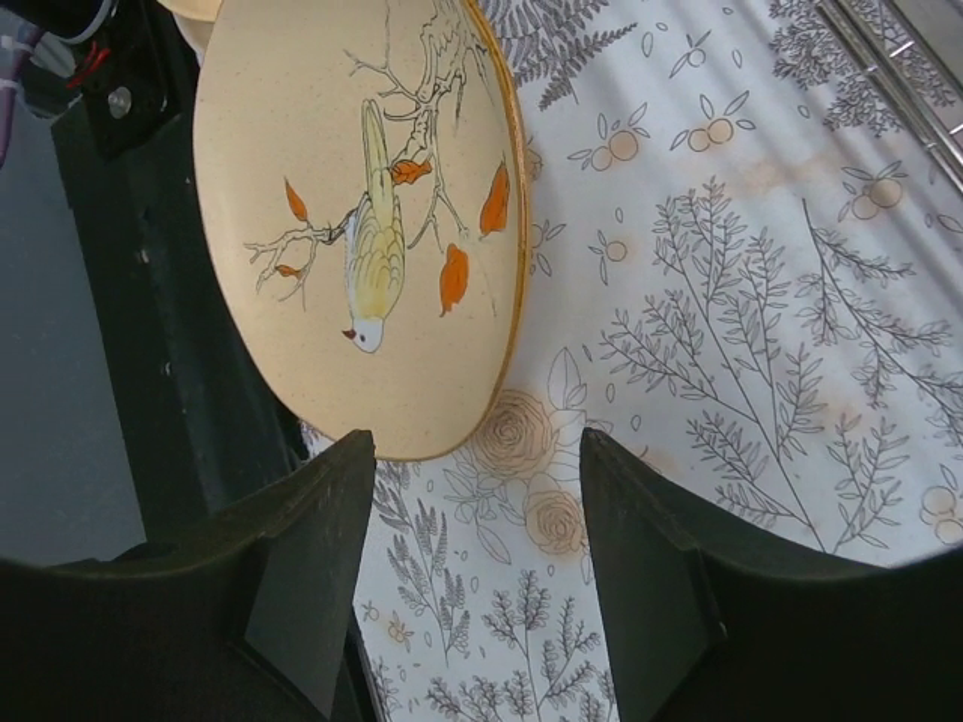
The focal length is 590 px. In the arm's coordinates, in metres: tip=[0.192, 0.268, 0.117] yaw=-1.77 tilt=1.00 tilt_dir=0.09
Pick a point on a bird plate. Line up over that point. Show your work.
Bird plate: pixel (358, 139)
Going straight down, the gripper lands at: (580, 430)
Offset right in the image ≈ -0.068 m
Offset up in the image ≈ 0.109 m
Image right, in the arm's axes = (cos(yaw), sin(yaw)) = (cos(-1.77), sin(-1.77)) = (-0.198, -0.980)
Image up, in the arm's axes = (-sin(yaw), cos(yaw)) = (0.980, -0.198)
Move = offset right × image right + offset up × image up = -0.068 × (-0.198, -0.980) + 0.109 × (0.980, -0.198) = (0.120, 0.045) m
Goal = tip + move = (0.192, 0.268) + (0.120, 0.045) = (0.312, 0.313) m
Length of the move = √(0.120² + 0.045²) = 0.128 m
Lined up already (within 0.02 m)? 0.128 ≥ 0.02, so no
